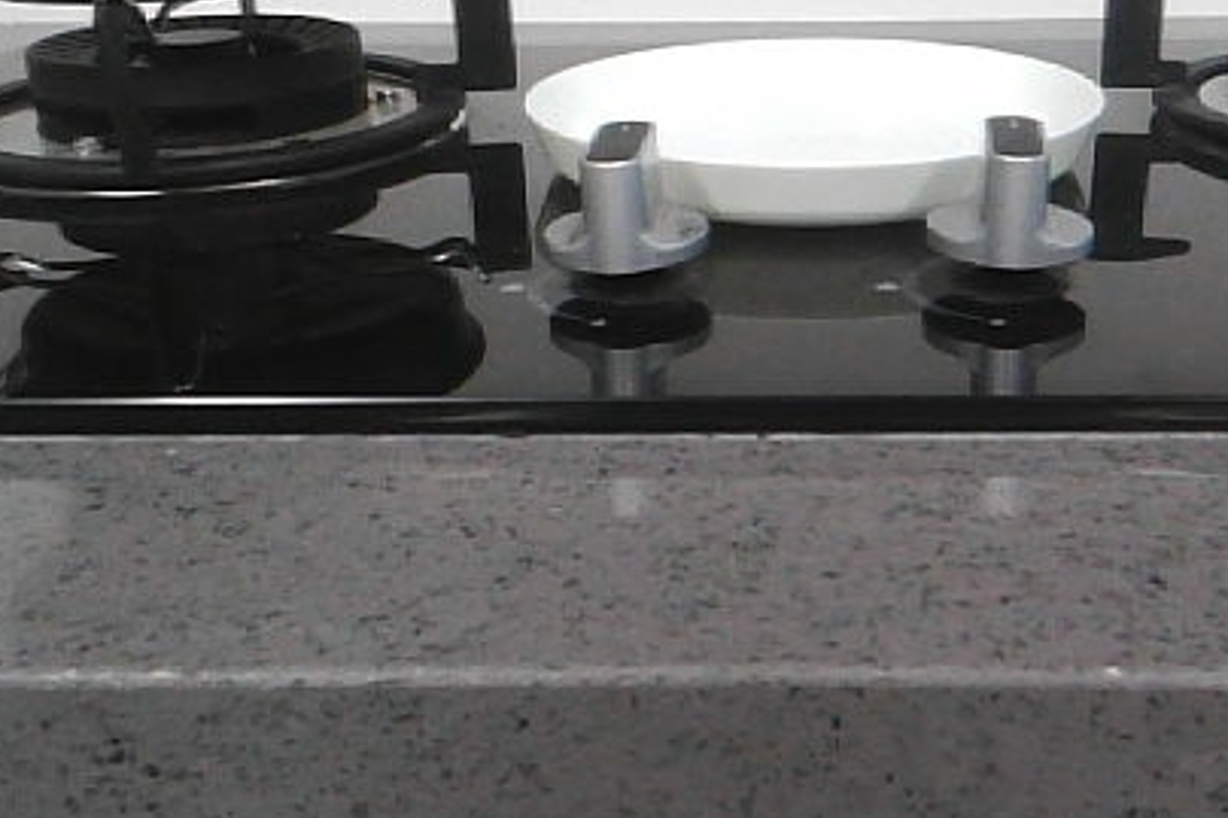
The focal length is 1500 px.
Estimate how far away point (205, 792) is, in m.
0.243
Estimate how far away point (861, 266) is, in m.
0.411
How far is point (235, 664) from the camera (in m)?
0.236
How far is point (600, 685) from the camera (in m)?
0.234
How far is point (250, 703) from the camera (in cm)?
23.6
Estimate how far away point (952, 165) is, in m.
0.402
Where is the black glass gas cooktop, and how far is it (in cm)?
(627, 317), 36.0 cm
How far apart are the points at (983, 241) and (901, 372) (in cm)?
51.0
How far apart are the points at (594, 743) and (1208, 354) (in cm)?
67.1
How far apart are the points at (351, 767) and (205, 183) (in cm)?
27.1
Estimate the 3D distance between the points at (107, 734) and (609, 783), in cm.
8.0
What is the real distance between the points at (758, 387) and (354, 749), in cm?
63.6
